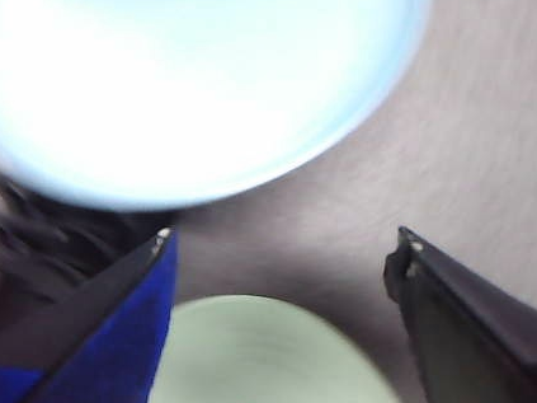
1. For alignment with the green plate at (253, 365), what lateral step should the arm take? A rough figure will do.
2 centimeters to the left.
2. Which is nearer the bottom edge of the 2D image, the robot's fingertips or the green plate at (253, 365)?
The green plate at (253, 365).
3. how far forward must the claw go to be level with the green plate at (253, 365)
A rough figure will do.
13 centimeters.
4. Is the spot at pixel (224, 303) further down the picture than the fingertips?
Yes.
